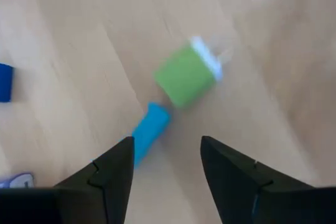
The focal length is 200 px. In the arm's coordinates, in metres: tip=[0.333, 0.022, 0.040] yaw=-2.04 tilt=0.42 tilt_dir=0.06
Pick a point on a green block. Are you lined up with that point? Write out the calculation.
Green block: at (186, 76)
Spot straight below the gripper: (179, 134)
Error right in the image ~ 0.006 m
Error up in the image ~ 0.041 m
Image right, in the arm's axes = (cos(yaw), sin(yaw)) = (cos(-2.04), sin(-2.04)) = (-0.452, -0.892)
Image up, in the arm's axes = (-sin(yaw), cos(yaw)) = (0.892, -0.452)
Move = error right * image right + error up * image up = 0.006 * (-0.452, -0.892) + 0.041 * (0.892, -0.452) = (0.034, -0.024) m
Target = tip + move = (0.333, 0.022) + (0.034, -0.024) = (0.367, -0.002) m
Length of the move = sqrt(0.034**2 + (-0.024)**2) = 0.042 m
Lined up (within 0.02 m)? 0.042 >= 0.02, so no
